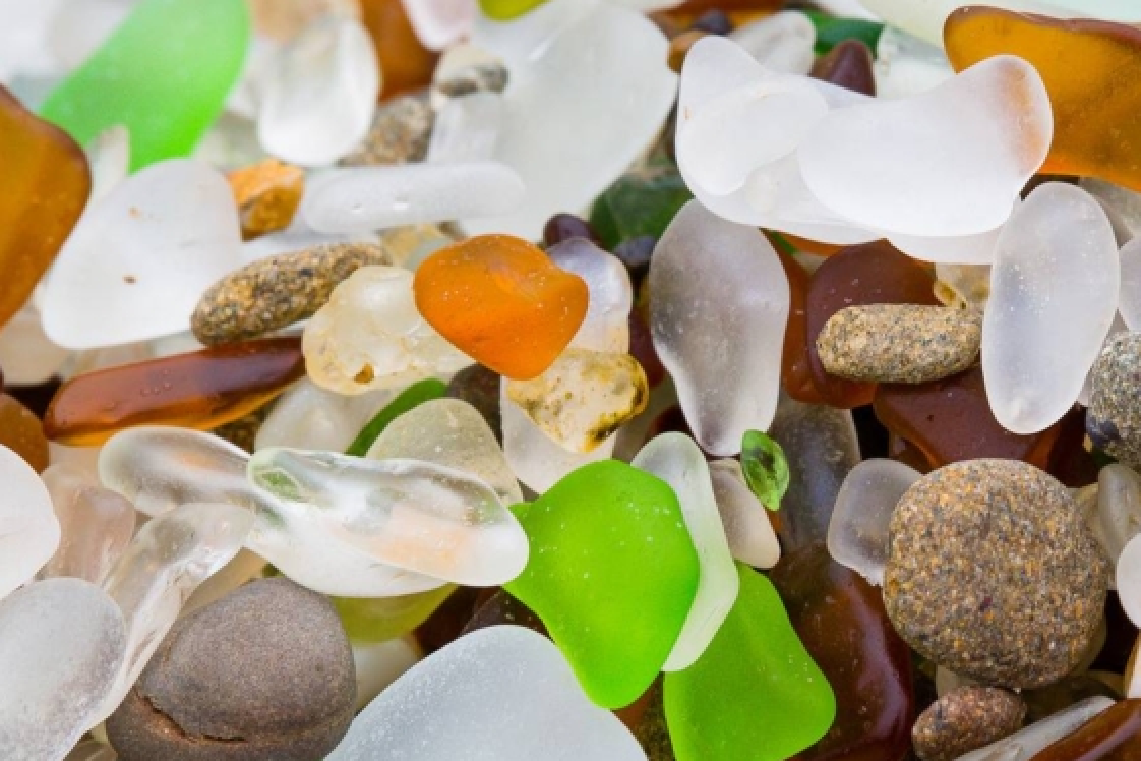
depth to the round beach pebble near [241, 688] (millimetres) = 127
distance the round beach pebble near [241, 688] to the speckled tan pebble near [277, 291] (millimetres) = 31
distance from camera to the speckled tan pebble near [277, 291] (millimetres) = 145
